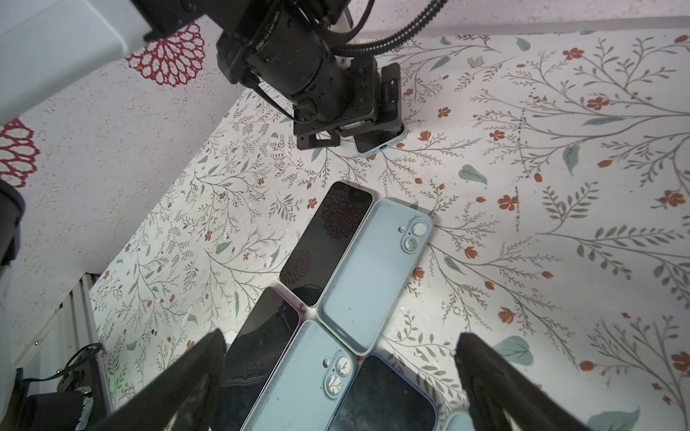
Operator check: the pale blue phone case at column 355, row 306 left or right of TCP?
Confirmed: right.

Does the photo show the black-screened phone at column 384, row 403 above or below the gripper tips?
The black-screened phone at column 384, row 403 appears below the gripper tips in the photo.

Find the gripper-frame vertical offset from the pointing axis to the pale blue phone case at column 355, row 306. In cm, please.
It's 11.7 cm down.

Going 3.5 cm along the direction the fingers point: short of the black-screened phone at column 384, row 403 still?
Yes

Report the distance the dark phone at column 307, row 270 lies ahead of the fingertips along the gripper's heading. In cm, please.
Something like 17.4 cm.

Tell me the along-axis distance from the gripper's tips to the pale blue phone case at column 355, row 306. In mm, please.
About 127 mm, forward only.

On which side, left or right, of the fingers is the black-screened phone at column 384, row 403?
I'm going with right.

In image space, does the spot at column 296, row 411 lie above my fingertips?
No.

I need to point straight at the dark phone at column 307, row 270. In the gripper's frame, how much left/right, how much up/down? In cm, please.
Go 4.1 cm to the left and 11.0 cm down.

